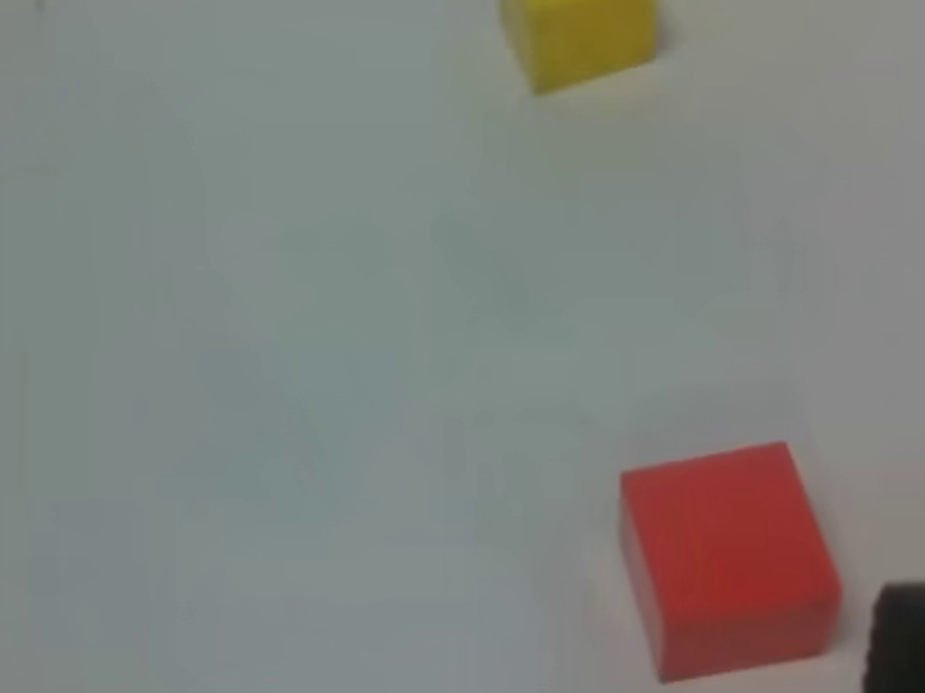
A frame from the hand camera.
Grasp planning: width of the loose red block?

41 millimetres

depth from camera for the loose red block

308 millimetres

